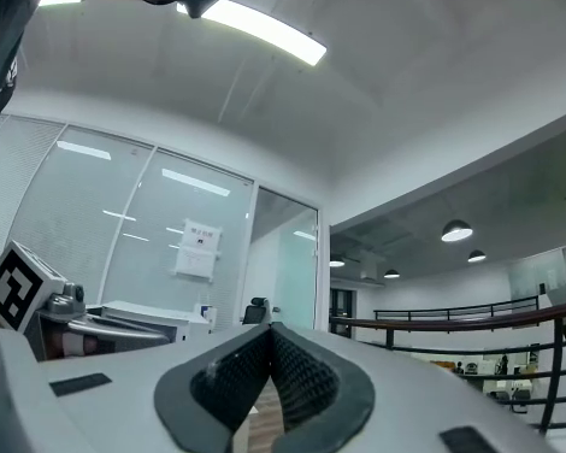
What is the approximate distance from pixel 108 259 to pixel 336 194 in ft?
8.58

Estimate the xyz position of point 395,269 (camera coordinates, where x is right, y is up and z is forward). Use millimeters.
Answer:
(4087, -1507, 5976)

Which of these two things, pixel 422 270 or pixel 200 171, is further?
pixel 422 270

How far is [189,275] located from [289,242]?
1.52 m

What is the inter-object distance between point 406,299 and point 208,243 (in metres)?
6.57

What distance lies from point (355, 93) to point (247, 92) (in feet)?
4.63

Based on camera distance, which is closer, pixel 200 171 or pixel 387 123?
pixel 200 171

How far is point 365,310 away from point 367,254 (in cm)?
253.0

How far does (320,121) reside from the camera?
8.215 feet

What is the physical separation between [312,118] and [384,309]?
653.6 cm

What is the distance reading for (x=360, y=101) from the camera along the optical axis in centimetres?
214.9

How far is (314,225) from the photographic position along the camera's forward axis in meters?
2.36

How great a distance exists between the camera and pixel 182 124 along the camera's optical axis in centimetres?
173.4

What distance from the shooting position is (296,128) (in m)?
2.62

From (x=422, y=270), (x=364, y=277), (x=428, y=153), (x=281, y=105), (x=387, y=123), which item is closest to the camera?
(x=428, y=153)

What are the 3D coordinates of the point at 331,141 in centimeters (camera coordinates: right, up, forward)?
(80.4, 138.9, 281.8)

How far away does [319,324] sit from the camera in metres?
1.85

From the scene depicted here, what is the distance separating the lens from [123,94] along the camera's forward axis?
1.43 metres

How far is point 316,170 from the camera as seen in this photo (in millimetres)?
2615

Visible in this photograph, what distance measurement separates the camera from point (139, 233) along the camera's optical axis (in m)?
1.24

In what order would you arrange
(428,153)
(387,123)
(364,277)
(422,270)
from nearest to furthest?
(428,153), (387,123), (364,277), (422,270)

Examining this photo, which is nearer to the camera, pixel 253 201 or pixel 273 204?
pixel 253 201

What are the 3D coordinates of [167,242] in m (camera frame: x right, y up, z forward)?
(-0.949, -0.129, 1.342)
